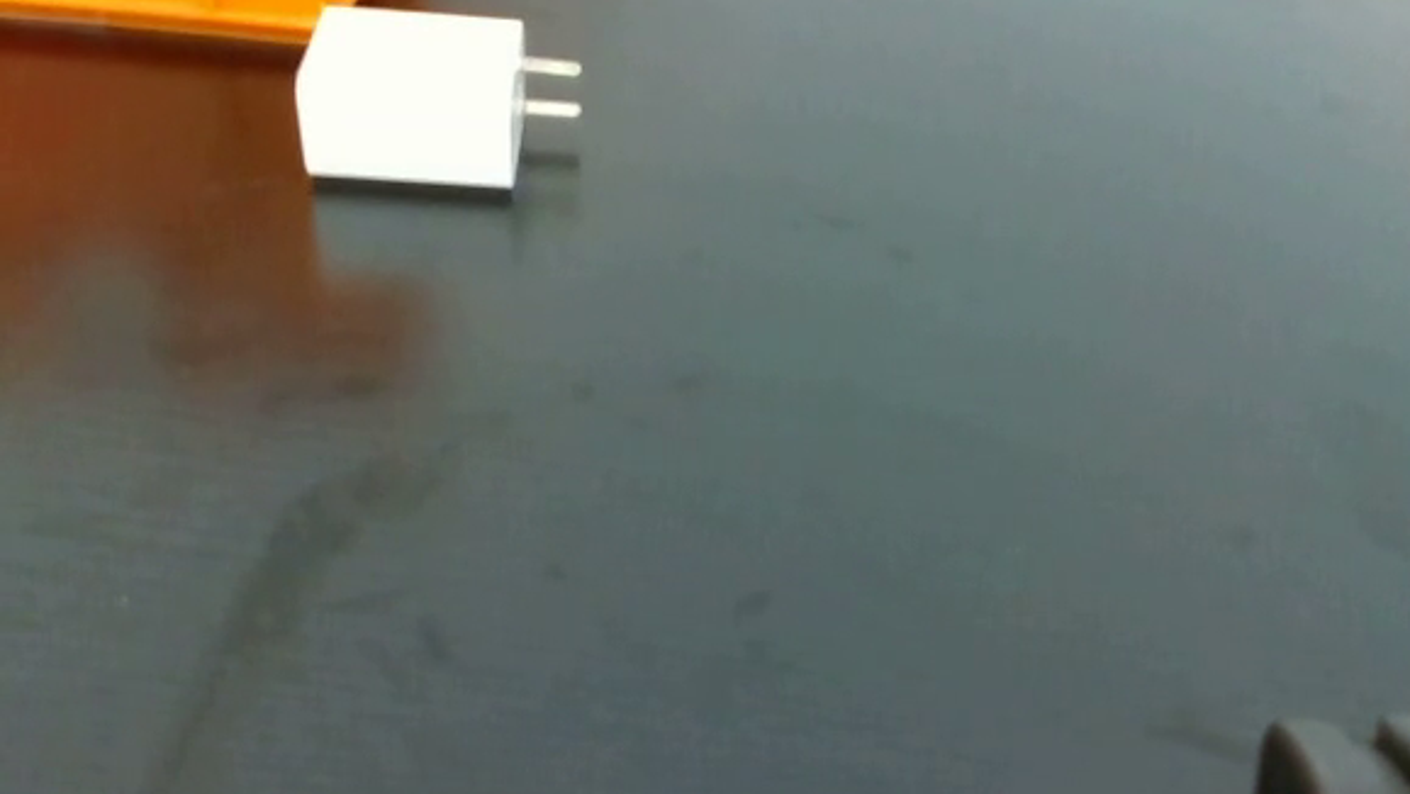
the charger breadth (mm)	47
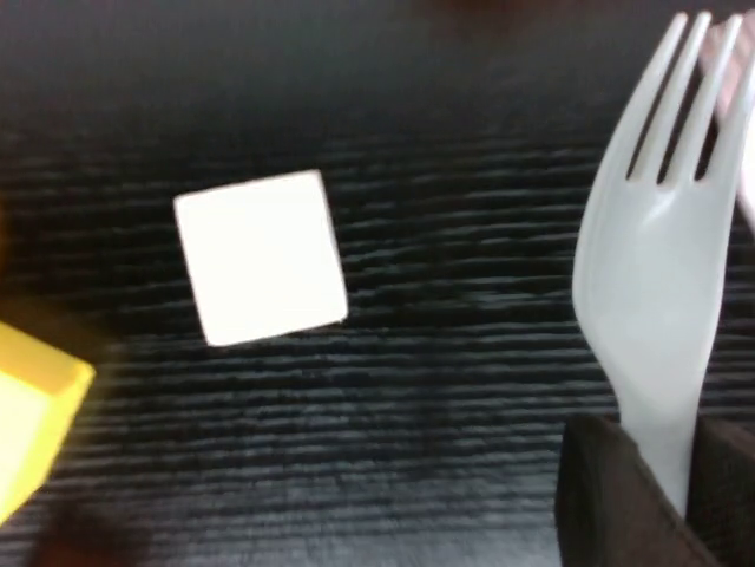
the white cube breadth (mm)	37
